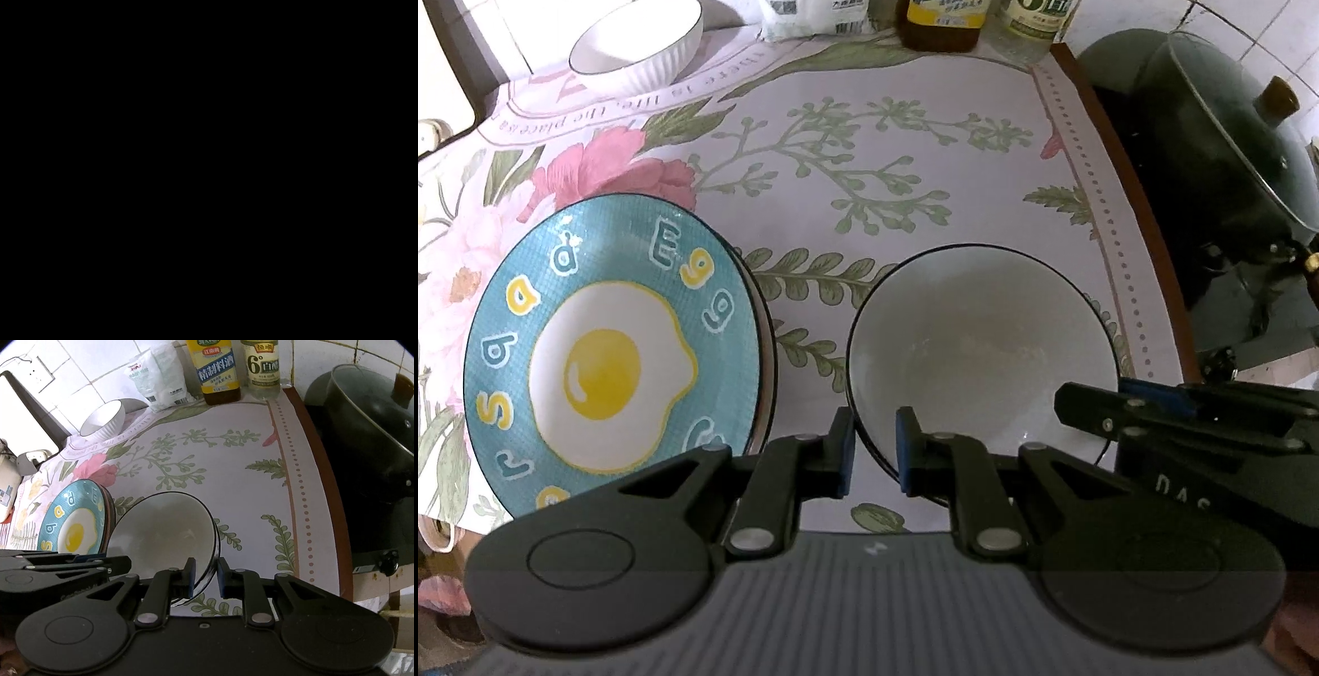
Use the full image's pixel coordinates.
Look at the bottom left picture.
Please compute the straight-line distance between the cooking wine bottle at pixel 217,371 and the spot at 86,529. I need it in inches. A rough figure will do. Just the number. 14
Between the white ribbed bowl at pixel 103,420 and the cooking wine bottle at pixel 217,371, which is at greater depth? white ribbed bowl
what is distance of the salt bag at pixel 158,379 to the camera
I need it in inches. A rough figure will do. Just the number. 12
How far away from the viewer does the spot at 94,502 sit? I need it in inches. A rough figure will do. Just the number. 11
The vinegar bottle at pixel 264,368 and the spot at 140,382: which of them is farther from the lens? spot at 140,382
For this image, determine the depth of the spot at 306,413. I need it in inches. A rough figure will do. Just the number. 11
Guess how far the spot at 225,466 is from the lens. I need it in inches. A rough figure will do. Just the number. 11
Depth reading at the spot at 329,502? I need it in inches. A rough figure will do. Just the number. 9
